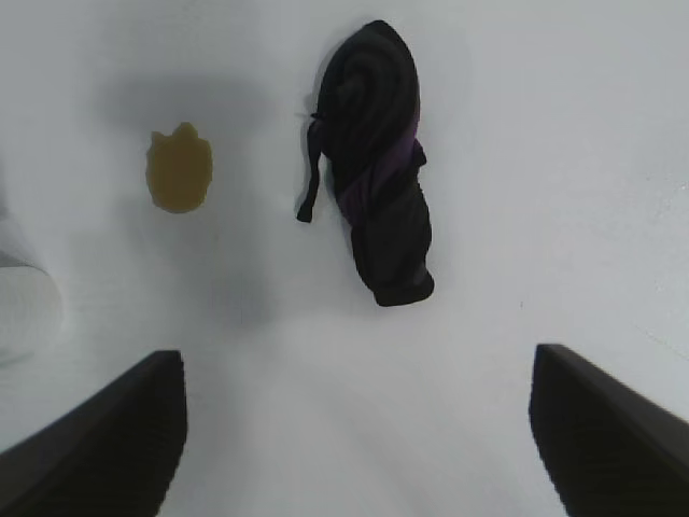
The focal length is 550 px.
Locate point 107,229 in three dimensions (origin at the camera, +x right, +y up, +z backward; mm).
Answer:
(-134, 9, -309)

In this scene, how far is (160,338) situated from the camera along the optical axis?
301 mm

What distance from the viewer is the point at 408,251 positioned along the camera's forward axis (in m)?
0.249

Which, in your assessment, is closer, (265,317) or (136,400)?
(136,400)

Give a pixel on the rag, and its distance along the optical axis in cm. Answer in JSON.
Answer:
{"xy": [380, 183], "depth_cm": 24.9}

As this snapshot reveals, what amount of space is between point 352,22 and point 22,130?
0.200 meters

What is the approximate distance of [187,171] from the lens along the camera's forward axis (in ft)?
0.974

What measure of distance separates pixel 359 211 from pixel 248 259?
7.1 centimetres

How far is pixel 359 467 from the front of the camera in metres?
0.273

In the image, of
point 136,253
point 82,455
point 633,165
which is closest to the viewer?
point 82,455

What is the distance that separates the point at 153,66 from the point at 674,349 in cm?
29.1

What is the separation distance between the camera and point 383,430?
10.66 inches

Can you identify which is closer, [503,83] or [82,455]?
[82,455]

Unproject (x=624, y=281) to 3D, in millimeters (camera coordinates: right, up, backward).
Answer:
(122, -16, -246)

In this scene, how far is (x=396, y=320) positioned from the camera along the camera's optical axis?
270 millimetres

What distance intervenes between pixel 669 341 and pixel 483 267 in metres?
0.084

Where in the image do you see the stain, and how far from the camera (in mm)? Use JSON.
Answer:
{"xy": [179, 168], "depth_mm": 298}

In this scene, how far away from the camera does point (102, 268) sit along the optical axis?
12.19 inches

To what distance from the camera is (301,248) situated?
282 mm
